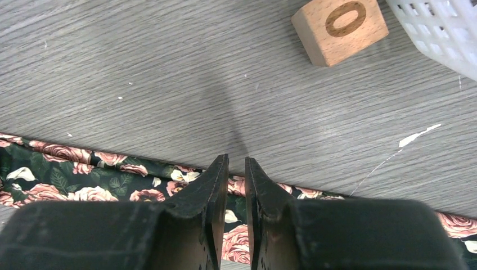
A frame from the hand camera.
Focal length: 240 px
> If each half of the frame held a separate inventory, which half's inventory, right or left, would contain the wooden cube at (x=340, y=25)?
right
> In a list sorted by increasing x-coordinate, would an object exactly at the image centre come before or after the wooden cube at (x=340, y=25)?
before
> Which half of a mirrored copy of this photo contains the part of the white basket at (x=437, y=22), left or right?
left
